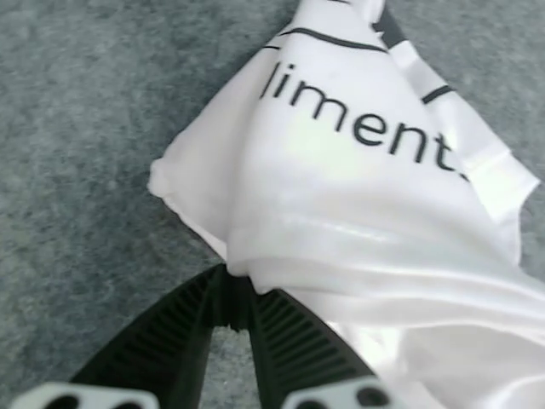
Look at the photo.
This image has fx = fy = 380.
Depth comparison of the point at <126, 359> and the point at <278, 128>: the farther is the point at <278, 128>.
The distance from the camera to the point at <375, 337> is five inches.
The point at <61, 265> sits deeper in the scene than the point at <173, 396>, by three inches.
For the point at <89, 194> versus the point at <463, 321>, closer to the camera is the point at <463, 321>.
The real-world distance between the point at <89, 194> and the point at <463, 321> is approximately six inches.
